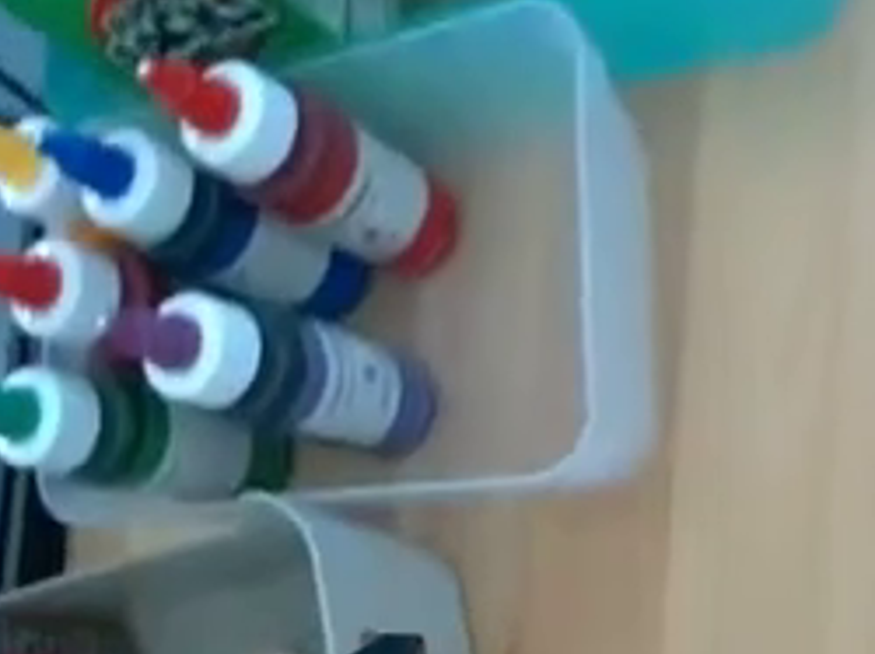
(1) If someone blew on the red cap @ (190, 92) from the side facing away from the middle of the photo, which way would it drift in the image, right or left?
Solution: right
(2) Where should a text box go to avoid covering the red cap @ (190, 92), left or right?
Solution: right
